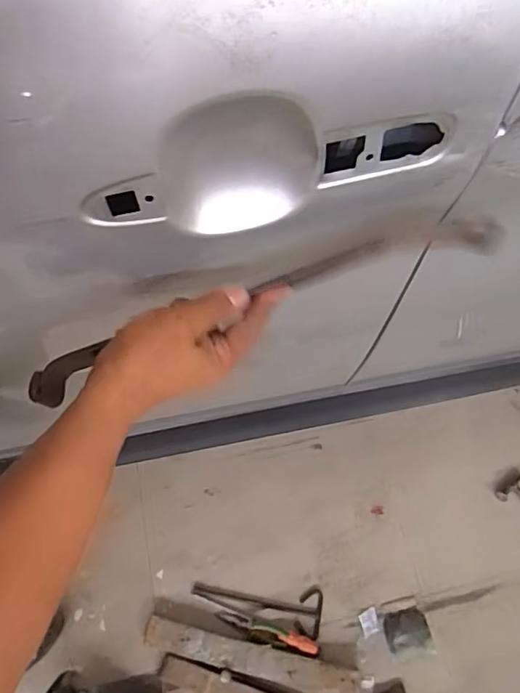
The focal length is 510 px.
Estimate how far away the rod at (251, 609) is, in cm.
115.2
